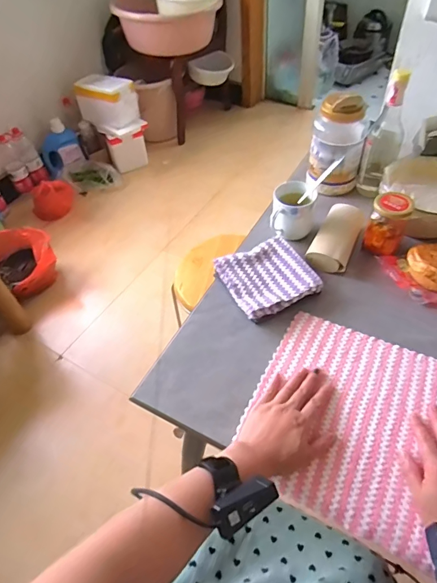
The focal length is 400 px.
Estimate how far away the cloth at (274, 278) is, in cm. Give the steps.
Opposite edges: (230, 294), (303, 259)
Physical size across the view: about 14.2 cm
Apparent size = sqrt((303 - 230)^2 + (294 - 259)^2) = 81 px
Distance = focal length * physical size / apparent size = 400 * 14.2 / 81 = 70.1 cm
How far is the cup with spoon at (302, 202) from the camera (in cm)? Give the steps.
Opposite edges: (339, 157), (300, 239)
Physical size across the view: about 16.7 cm
Apparent size = sqrt((339 - 300)^2 + (239 - 157)^2) = 91 px
Distance = focal length * physical size / apparent size = 400 * 16.7 / 91 = 73.4 cm
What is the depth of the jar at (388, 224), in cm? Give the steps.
Opposite edges: (397, 192), (378, 255)
Physical size across the view: about 11.8 cm
Apparent size = sqrt((397 - 378)^2 + (255 - 192)^2) = 66 px
Distance = focal length * physical size / apparent size = 400 * 11.8 / 66 = 71.5 cm
